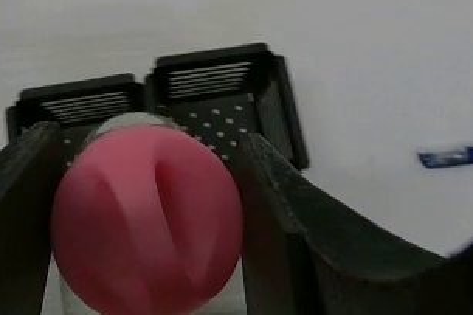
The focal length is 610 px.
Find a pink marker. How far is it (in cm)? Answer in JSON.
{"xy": [146, 230], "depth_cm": 11.7}
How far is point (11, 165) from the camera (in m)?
0.11
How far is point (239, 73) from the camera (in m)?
0.40
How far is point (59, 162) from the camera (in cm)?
14.4
